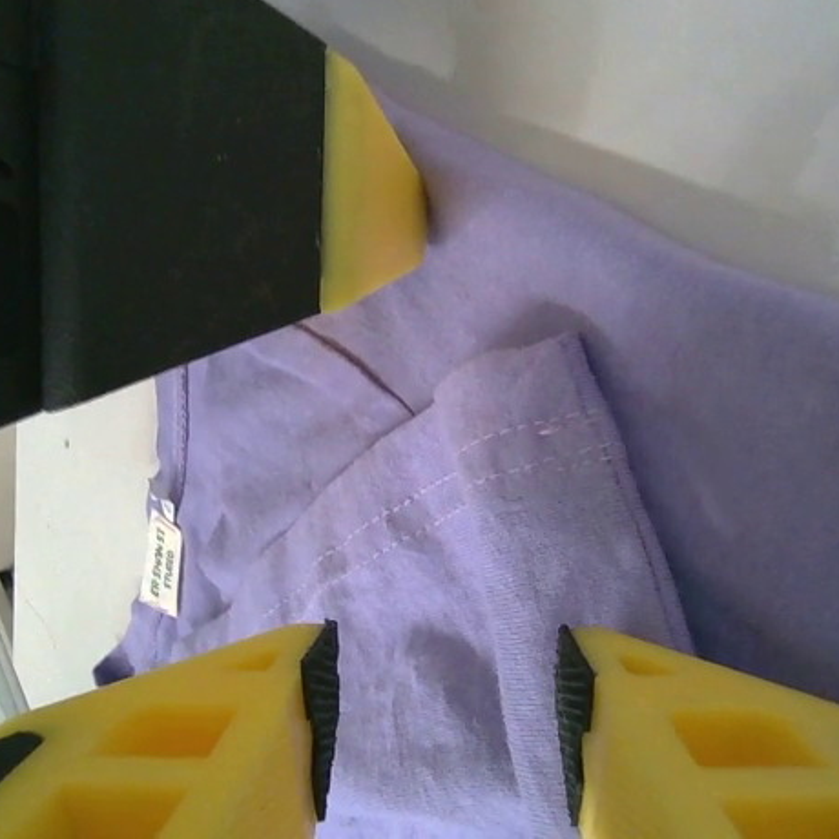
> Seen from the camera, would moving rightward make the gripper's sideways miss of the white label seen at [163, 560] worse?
Yes.
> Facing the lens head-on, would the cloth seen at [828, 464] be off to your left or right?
Left.
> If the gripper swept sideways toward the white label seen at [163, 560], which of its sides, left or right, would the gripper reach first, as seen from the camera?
Right.
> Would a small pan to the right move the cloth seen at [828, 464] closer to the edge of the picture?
No.
